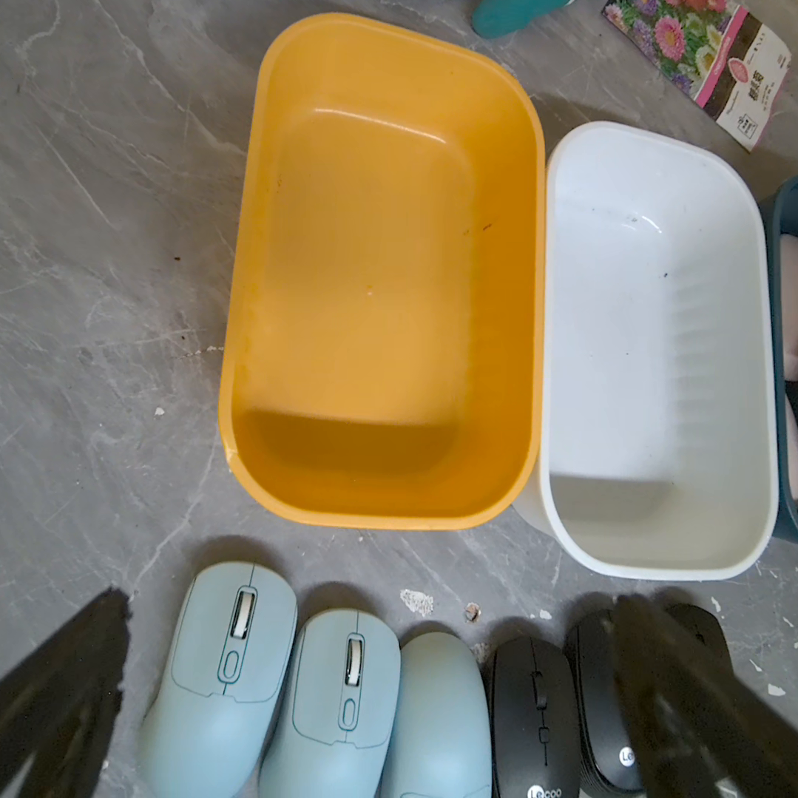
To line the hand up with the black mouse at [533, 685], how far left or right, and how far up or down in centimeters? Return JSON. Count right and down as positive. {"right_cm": 9.8, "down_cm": 20.5}
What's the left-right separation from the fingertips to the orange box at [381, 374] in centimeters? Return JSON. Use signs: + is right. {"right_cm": 1.1}
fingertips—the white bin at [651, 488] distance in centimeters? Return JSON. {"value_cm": 32.3}
